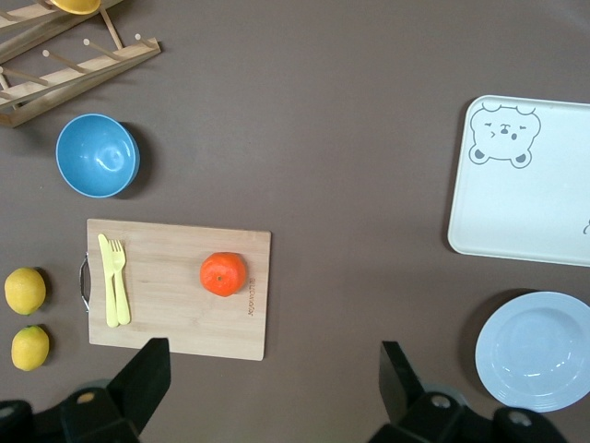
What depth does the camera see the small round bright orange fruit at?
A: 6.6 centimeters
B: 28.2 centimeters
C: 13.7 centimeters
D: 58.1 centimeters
D
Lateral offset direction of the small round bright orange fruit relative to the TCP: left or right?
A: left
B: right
A
